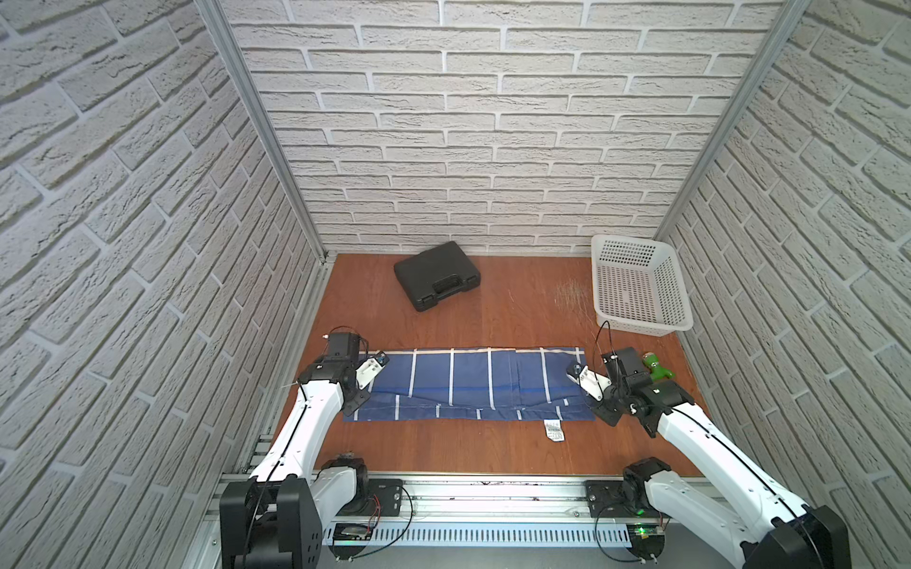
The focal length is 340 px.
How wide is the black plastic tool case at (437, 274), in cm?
24.8
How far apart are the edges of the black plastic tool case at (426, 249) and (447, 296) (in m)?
0.194
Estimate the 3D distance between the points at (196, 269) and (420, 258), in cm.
61.3
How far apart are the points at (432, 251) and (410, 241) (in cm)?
10.0
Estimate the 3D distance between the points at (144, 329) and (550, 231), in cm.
107.0
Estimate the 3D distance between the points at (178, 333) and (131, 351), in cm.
9.2
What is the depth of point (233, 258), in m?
0.799
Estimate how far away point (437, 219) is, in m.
1.155
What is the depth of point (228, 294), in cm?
78.6
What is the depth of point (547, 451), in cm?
82.4
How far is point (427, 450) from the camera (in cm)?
82.3
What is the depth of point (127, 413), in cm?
55.5
